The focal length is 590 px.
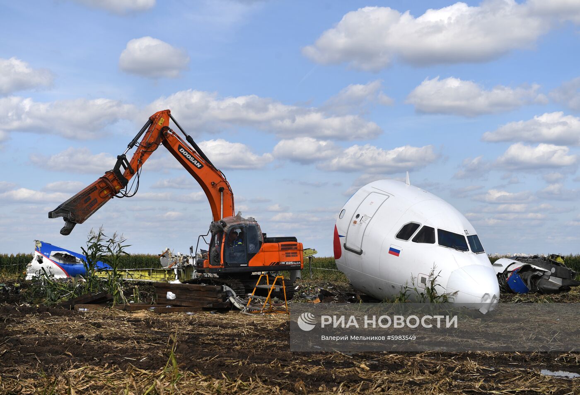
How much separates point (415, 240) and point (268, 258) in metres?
6.34

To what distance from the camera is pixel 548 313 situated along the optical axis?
53.5 feet

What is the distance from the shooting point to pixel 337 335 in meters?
11.9

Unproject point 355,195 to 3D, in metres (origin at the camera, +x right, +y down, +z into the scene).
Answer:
(1.99, -0.07, 17.83)

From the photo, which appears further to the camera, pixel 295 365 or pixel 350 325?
pixel 350 325

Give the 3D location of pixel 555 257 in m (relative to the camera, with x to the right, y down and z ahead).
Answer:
(11.13, 2.51, 24.66)

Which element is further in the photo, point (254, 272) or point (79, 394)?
point (254, 272)

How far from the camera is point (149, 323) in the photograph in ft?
46.0

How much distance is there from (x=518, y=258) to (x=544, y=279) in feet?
7.58

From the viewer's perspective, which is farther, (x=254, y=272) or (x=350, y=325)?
(x=254, y=272)

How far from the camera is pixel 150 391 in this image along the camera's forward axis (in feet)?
24.5

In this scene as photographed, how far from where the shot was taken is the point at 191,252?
2061 cm

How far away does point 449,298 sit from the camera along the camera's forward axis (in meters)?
13.3

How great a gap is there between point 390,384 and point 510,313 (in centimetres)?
898

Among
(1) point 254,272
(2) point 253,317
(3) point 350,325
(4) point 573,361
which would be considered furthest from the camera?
(1) point 254,272

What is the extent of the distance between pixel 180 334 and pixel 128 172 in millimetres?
10120

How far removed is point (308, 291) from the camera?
21.7 m

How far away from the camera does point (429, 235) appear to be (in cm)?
1433

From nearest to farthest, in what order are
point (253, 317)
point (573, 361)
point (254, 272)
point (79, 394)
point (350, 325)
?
point (79, 394)
point (573, 361)
point (350, 325)
point (253, 317)
point (254, 272)

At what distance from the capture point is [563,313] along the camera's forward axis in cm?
1641

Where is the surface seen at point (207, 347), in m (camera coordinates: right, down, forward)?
(-1.52, 2.76, 10.88)

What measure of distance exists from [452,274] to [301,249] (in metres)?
7.62

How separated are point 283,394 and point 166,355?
116 inches
